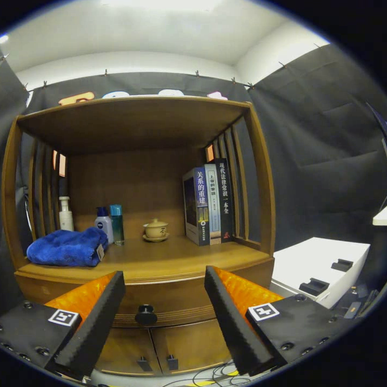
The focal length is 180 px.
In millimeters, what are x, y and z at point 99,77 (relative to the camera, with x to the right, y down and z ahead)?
(-594, -955, 842)

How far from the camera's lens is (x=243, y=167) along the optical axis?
45.2cm

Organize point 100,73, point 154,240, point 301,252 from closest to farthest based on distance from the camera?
point 154,240
point 301,252
point 100,73

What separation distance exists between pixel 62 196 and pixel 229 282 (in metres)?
0.585

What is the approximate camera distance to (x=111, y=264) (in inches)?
12.69

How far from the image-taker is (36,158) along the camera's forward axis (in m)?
0.325

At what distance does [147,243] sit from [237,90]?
141.0cm

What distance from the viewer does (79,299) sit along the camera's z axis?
0.075 meters

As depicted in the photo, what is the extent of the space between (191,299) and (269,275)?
17.7cm

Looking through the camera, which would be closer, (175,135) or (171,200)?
(175,135)

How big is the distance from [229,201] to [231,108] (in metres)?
0.289

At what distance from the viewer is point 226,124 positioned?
464mm

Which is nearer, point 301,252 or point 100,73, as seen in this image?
point 301,252

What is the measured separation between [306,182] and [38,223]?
4.615ft

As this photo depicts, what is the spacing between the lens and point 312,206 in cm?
101.3

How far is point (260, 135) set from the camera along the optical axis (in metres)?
0.348

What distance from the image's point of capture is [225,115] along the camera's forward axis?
0.395 meters

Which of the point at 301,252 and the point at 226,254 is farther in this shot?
the point at 301,252

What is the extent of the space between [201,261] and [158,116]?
388 mm

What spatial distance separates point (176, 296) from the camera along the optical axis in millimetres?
259

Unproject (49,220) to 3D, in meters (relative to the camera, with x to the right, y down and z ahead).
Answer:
(-0.405, 0.087, 0.376)

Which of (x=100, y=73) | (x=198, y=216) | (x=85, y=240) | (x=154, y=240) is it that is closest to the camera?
(x=85, y=240)

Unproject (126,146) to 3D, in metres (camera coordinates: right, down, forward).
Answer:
(-0.227, -0.191, 0.568)
